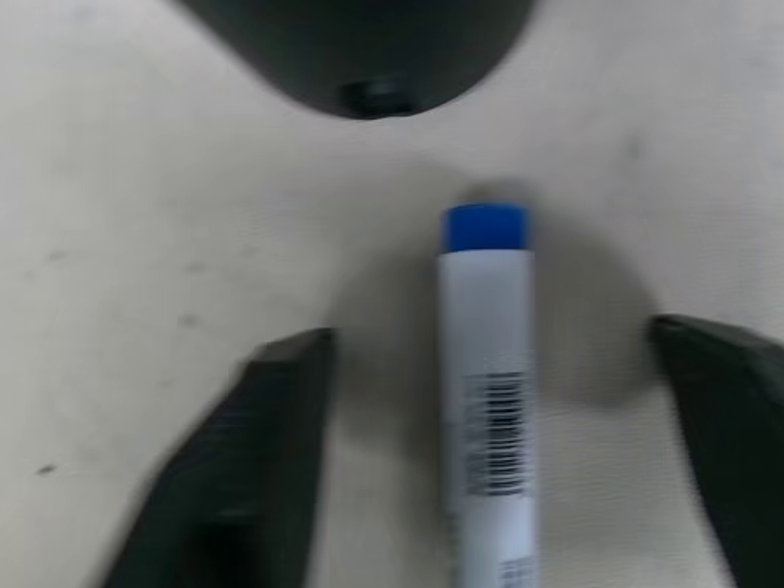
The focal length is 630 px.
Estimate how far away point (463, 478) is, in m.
0.097
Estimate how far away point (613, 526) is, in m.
0.103
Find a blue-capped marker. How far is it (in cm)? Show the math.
Position in the image: (487, 258)
Endpoints: (446, 429), (533, 427)
Span in pixels = sqrt((533 - 446)^2 + (429 - 427)^2) = 87 px
Real span: about 1.3 cm
Distance from the camera = focal length * real span / span in pixels = 630 * 1.3 / 87 = 9.4 cm
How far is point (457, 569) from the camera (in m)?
0.098
